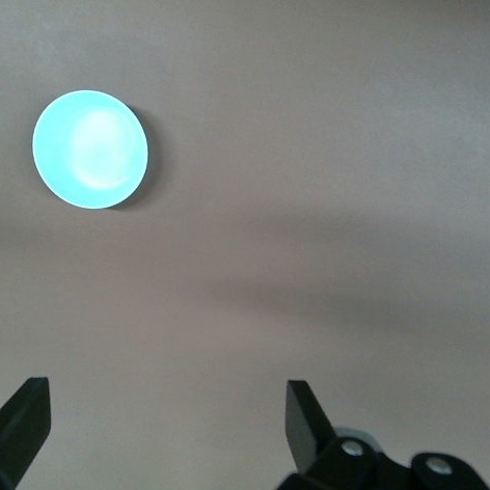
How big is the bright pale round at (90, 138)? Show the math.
Actual span ≈ 12.0 cm
Opposite edges: (90, 90), (90, 208)
Span in the image = 208 − 90 = 118 px
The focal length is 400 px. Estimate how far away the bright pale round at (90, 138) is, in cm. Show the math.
Distance = focal length × actual span ÷ span in the image = 400 × 12.0 ÷ 118 = 40.7 cm
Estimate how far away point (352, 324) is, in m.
0.503
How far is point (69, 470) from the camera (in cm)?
58.4
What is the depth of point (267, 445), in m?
0.559
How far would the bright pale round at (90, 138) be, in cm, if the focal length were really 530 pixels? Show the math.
Distance = focal length × actual span ÷ span in the image = 530 × 12.0 ÷ 118 = 53.9 cm
